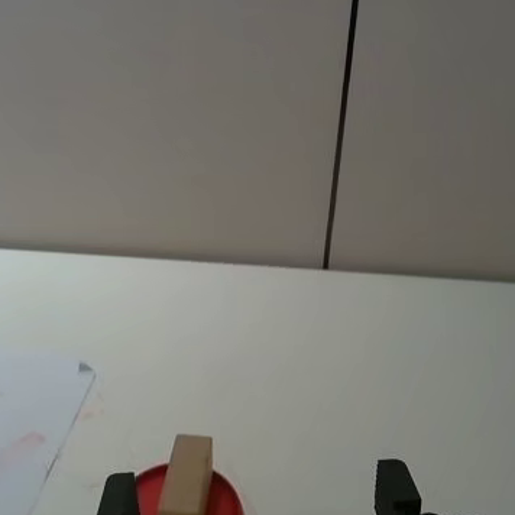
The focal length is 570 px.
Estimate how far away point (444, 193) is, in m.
0.423
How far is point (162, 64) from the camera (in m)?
0.387
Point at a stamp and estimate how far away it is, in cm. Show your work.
Position in the image: (187, 491)
Opposite edges: (163, 489), (207, 496)
Apparent span = sqrt((207 - 163)^2 + (496 - 489)^2) = 45 px
Physical span: about 2.0 cm
Depth = focal length * physical span / apparent span = 570 * 2.0 / 45 = 25.3 cm
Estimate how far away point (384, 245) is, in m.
0.457
